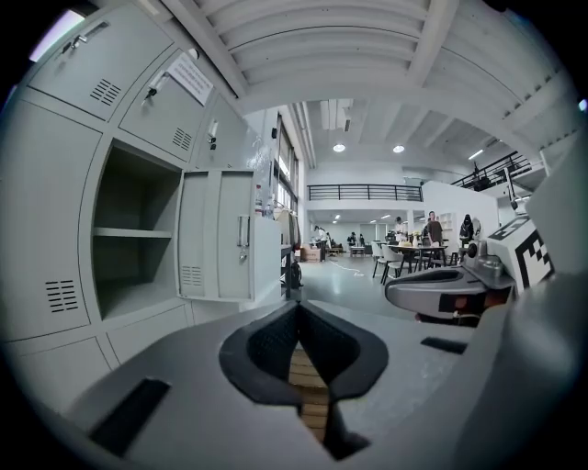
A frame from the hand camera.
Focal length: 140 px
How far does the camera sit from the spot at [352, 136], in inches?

186.3

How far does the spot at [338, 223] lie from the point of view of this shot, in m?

6.418

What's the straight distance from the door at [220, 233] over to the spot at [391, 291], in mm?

429

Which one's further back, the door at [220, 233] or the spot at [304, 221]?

spot at [304, 221]

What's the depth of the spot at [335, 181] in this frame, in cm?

610.6

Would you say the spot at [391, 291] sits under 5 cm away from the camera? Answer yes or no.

No

